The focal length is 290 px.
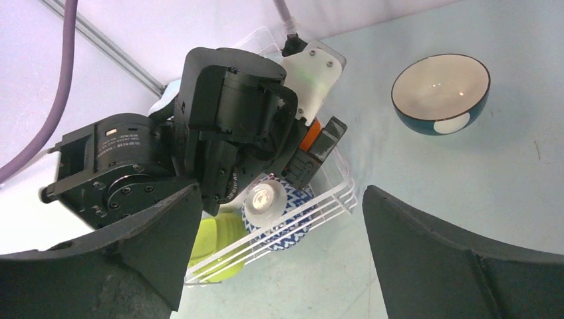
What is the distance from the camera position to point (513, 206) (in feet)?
1.043

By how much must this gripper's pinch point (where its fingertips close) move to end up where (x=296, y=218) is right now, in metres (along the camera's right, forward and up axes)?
(0.018, 0.234, -0.062)

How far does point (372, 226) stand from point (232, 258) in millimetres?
323

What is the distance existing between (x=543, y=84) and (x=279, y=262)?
42.6 cm

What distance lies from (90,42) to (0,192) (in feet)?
2.551

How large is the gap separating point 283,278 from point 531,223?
30.2 cm

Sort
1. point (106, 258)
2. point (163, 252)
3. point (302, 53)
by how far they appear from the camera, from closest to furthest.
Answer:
point (106, 258) < point (163, 252) < point (302, 53)

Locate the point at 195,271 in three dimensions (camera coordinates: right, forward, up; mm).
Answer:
(-127, 405, -159)

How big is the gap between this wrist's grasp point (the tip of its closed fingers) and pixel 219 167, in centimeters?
8.2

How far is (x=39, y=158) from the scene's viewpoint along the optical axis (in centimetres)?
19.9

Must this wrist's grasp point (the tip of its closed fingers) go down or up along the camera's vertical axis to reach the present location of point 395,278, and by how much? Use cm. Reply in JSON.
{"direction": "down", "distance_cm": 2.8}

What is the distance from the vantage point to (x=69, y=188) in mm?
171

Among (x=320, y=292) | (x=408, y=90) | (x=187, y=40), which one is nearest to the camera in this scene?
(x=320, y=292)

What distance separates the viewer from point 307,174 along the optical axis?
1.107 feet

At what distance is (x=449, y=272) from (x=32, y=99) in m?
0.888

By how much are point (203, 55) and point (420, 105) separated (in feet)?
1.108

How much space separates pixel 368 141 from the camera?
17.83 inches

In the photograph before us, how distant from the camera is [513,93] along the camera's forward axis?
1.246ft

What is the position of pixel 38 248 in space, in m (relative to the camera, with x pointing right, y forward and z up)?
(-0.157, 0.181, -0.057)

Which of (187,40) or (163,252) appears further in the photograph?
(187,40)

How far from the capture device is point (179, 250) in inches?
4.63

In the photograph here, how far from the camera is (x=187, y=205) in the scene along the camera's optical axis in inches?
5.02

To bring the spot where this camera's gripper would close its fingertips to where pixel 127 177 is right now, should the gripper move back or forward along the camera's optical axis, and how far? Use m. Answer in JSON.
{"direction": "forward", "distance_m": 0.032}

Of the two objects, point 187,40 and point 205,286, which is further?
point 187,40

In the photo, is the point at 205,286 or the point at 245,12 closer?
the point at 205,286

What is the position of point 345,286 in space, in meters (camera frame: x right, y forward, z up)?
(0.077, 0.362, -0.161)

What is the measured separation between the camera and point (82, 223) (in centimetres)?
18.4
